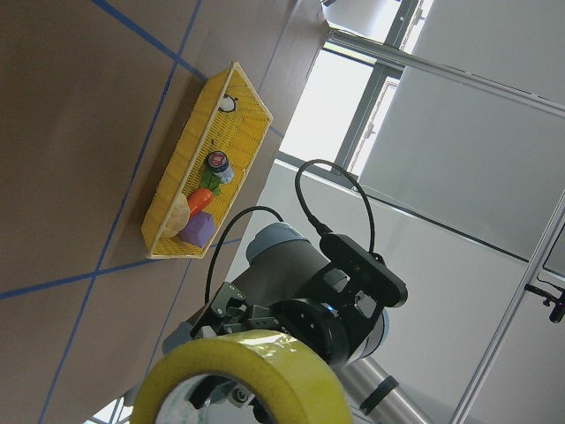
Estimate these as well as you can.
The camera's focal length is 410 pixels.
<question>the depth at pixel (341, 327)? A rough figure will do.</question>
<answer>Its depth is about 355 mm.</answer>
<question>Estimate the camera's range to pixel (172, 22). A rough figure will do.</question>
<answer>Its depth is about 631 mm.</answer>
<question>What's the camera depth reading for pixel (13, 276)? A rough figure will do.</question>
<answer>It's 544 mm away.</answer>
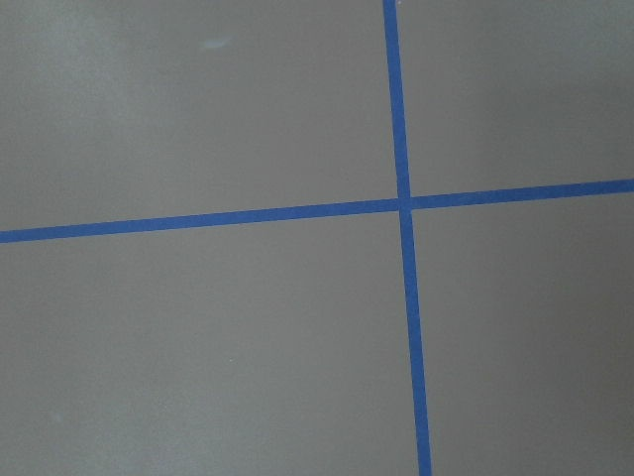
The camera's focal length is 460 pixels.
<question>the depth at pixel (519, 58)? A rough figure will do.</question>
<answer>Its depth is about 358 mm.</answer>
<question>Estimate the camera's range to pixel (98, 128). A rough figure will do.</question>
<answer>Its depth is about 386 mm.</answer>
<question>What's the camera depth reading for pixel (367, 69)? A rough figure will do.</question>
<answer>It's 367 mm away.</answer>
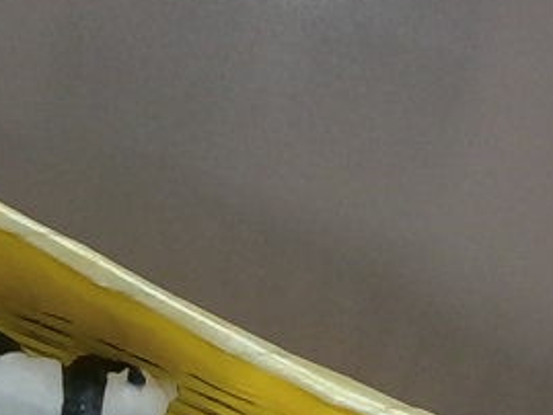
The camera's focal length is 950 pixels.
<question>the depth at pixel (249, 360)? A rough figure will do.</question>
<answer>Its depth is about 317 mm.</answer>
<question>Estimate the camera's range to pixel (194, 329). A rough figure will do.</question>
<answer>Its depth is about 317 mm.</answer>
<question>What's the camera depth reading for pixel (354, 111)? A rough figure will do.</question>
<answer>It's 404 mm away.</answer>
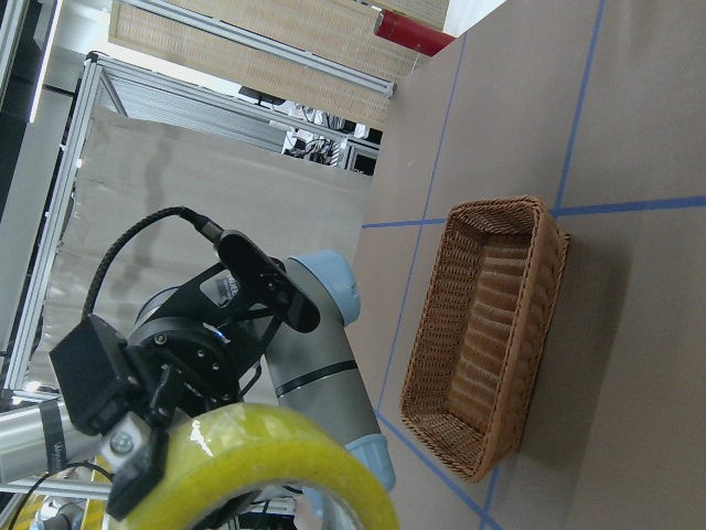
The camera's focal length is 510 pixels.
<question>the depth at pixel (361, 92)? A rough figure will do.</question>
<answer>Its depth is about 1417 mm.</answer>
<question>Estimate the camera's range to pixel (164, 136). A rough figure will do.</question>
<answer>Its depth is about 1526 mm.</answer>
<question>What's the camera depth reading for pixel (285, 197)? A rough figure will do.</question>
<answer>It's 1561 mm away.</answer>
